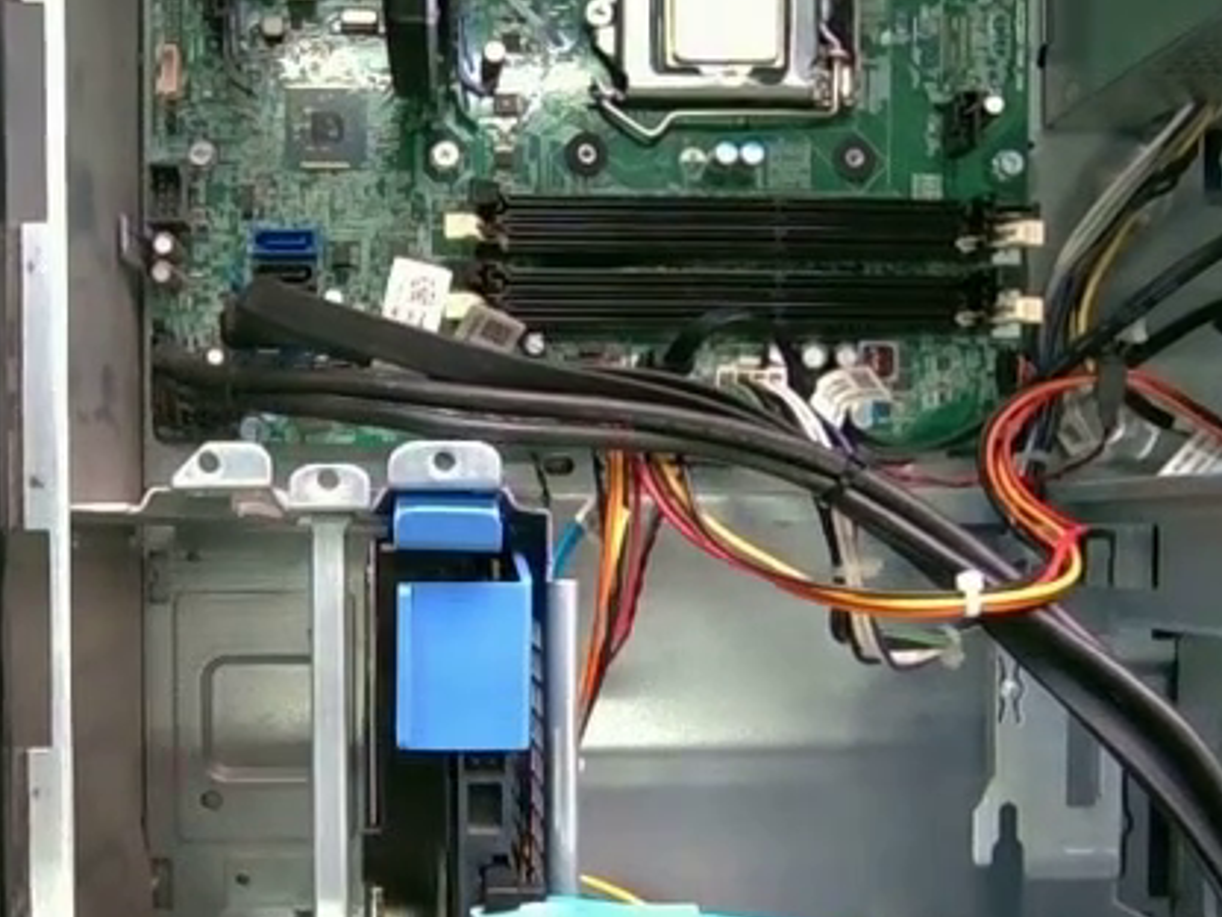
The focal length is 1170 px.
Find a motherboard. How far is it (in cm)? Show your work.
Pixel: (586, 104)
Edge pixels: (145, 146), (1026, 146)
Apparent size = 1026 - 145 = 881 px
Real size: about 24.6 cm
Distance from the camera = focal length * real size / apparent size = 1170 * 24.6 / 881 = 32.7 cm
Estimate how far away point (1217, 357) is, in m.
0.336
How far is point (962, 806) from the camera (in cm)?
34.5
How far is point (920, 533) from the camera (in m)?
0.255
